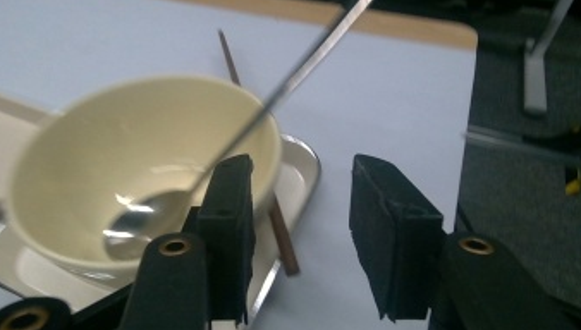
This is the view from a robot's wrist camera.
The cream bowl seen at (129, 153) and the metal spoon seen at (164, 208) are 0.046 m apart.
The Euclidean distance from the spot at (329, 291) to the spot at (408, 121) measures 0.154 m.
The distance between the lens and the cream bowl seen at (129, 153) is 0.215 m.
Of the spot at (121, 258) and the spot at (356, 138), the one sitting further away is the spot at (356, 138).
